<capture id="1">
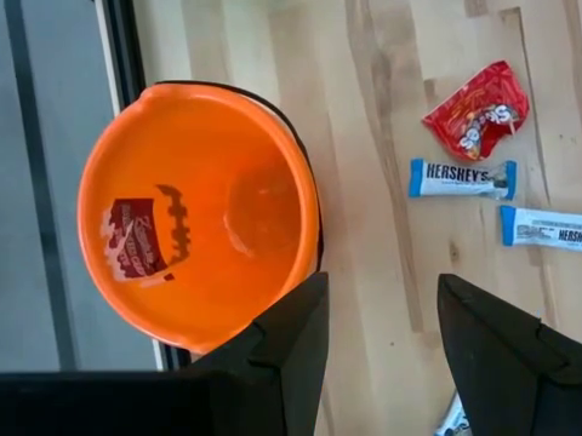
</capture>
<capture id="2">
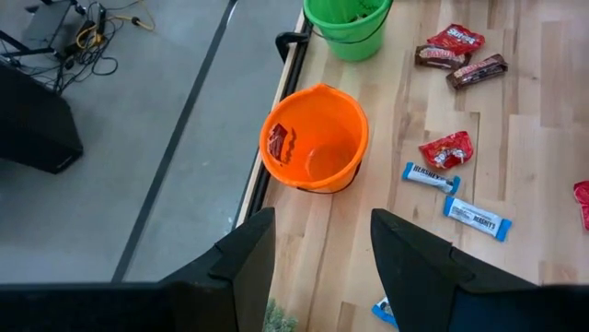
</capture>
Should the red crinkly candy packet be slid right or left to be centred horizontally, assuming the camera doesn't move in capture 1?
left

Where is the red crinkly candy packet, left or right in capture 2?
right

